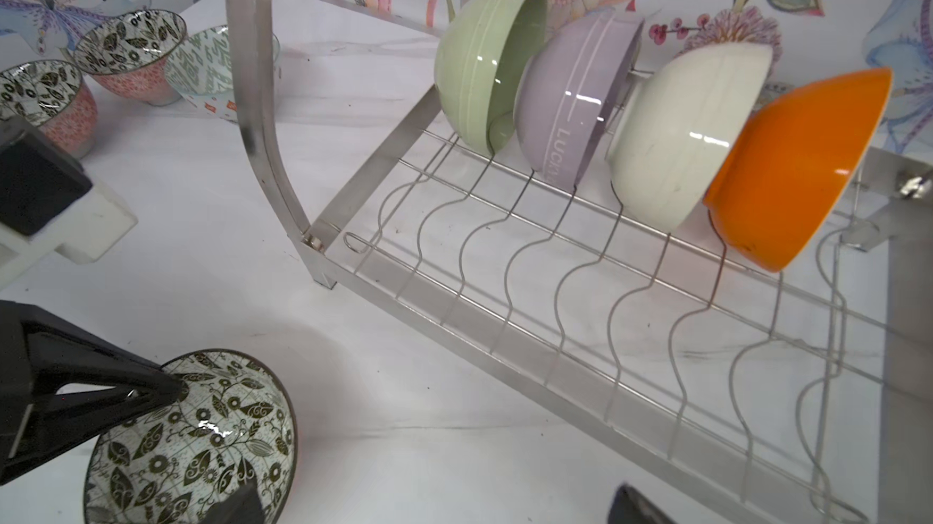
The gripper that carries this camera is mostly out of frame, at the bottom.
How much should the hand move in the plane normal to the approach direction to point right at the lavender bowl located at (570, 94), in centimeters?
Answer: Right: 9 centimeters, up: 10 centimeters
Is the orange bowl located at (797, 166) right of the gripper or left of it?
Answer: Right
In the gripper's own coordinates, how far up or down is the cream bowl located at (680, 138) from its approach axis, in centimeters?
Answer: Up: 7 centimeters
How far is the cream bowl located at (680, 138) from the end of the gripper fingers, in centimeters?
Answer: Approximately 24 centimeters
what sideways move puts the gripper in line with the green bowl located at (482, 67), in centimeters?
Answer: Right: 4 centimeters
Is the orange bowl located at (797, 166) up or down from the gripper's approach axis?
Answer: Up
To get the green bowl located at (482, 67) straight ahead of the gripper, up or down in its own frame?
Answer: Up
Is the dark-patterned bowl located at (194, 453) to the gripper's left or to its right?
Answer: Left
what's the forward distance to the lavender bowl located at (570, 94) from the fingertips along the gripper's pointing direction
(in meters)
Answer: Approximately 0.20 meters
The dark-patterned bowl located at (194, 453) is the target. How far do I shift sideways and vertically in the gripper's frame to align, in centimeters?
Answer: Left: 16 centimeters, down: 11 centimeters
